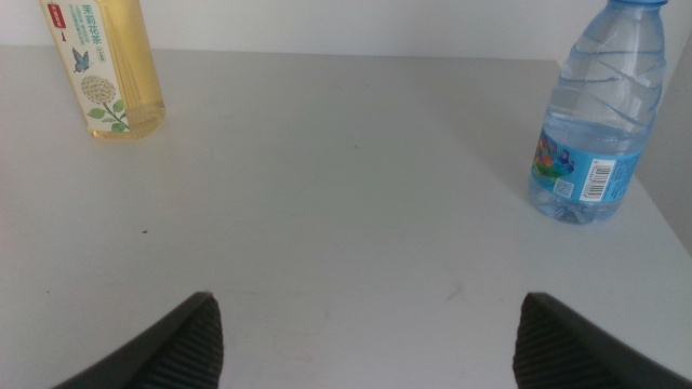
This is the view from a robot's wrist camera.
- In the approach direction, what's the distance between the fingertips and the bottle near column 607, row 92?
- 7.8 inches
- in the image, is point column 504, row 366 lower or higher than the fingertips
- lower
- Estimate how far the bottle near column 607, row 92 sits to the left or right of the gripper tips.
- right 5.9 inches
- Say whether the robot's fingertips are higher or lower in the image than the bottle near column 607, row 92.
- lower
